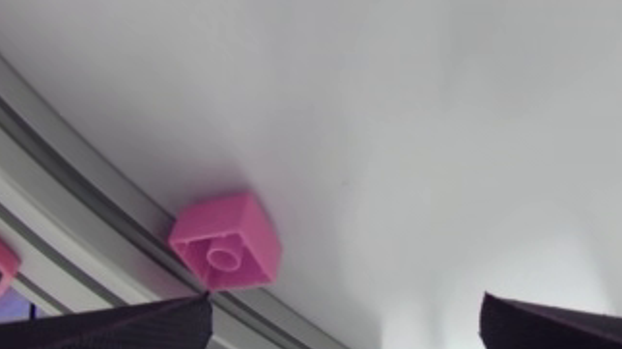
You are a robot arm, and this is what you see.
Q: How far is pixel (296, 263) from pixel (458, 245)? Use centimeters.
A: 7.0 centimeters
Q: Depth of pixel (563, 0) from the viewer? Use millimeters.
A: 104 millimeters
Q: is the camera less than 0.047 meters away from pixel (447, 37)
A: nope
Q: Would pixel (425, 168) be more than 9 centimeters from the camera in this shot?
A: yep
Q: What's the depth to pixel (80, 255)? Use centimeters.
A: 14.4 centimeters
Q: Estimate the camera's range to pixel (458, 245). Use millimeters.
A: 172 millimeters
